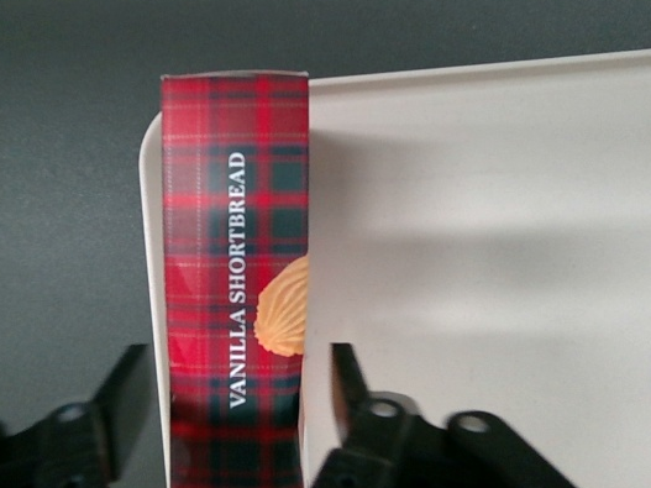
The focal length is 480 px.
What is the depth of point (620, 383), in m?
0.23
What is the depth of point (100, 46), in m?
0.24
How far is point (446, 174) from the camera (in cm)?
23.0
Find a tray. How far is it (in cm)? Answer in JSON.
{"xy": [486, 198], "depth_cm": 22.9}
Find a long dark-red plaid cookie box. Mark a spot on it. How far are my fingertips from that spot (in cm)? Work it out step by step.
Where the fingertips would meet: pixel (236, 358), depth ≈ 16.3 cm
Long dark-red plaid cookie box: pixel (236, 127), depth ≈ 12.7 cm
Forward = object depth − fingertip depth = 12.7 − 16.3 = -3.6 cm
Right of the fingertips ≈ 0.3 cm
Down from the fingertips ≈ -7.3 cm
Straight-line distance = √(forward² + right² + down²) = √((-3.6)² + 0.3² + (-7.3)²) = 8.1 cm
